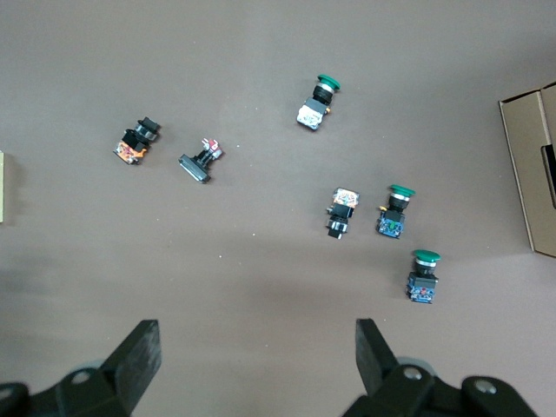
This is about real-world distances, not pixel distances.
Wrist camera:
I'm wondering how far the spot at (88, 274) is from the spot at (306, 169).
41.7 centimeters.
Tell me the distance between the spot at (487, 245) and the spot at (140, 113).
59.9 centimeters.
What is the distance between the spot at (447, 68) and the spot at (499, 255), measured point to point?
30.5 centimeters.
